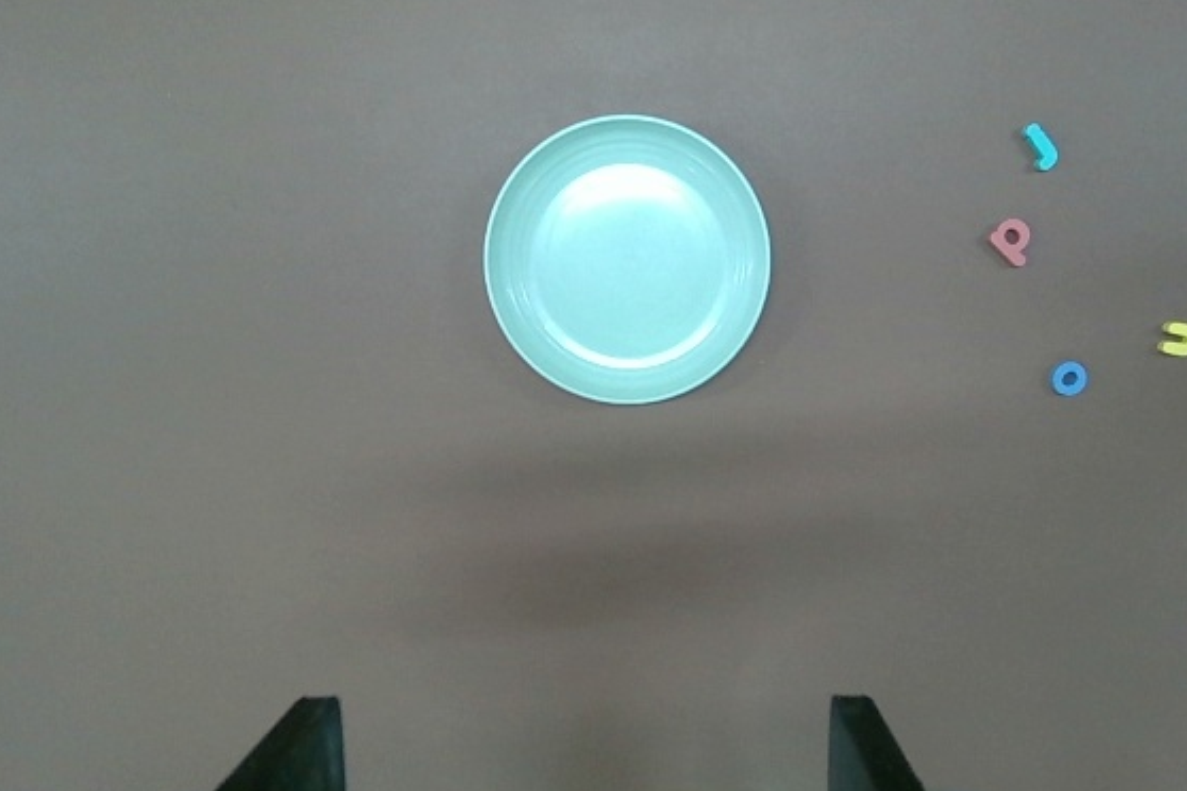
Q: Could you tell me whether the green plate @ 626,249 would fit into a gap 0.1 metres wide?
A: no
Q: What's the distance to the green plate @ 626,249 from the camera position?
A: around 0.583 metres
